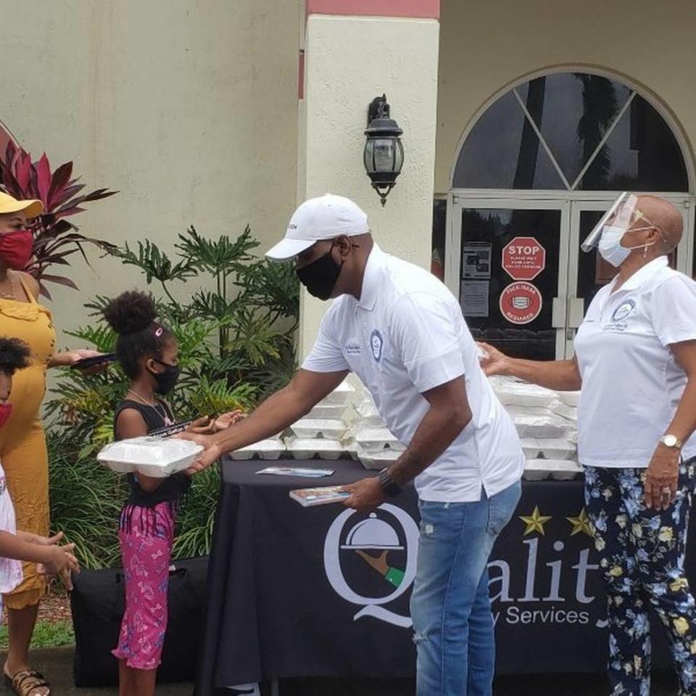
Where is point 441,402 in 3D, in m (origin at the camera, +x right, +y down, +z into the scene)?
(0.27, 0.16, 2.79)

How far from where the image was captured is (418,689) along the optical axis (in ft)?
10.2

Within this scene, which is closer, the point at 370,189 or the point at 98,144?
the point at 370,189

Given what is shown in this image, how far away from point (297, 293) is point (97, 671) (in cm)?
360

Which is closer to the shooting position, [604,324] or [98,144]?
[604,324]

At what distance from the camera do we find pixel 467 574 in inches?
118

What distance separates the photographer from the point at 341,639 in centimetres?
368

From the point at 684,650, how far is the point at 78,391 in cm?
420

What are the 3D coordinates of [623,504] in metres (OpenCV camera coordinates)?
(0.96, 0.55, 3.37)

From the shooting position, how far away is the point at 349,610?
145 inches

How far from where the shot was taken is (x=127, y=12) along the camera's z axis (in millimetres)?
7672

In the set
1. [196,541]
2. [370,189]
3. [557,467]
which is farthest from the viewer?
[370,189]

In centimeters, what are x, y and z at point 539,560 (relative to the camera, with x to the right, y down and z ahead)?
(74, 82, 373)

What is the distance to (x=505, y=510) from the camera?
3.07 m

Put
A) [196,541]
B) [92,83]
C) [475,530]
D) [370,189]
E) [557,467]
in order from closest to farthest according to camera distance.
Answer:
[475,530]
[557,467]
[196,541]
[370,189]
[92,83]

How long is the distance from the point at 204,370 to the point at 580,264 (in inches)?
149

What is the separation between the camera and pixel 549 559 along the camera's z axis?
3.73m

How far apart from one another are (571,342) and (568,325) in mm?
163

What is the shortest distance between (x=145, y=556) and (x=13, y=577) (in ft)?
1.48

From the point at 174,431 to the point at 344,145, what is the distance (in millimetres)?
3352

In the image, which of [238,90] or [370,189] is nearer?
[370,189]

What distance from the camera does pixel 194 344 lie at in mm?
6129

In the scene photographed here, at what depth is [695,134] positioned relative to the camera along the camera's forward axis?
8617 mm
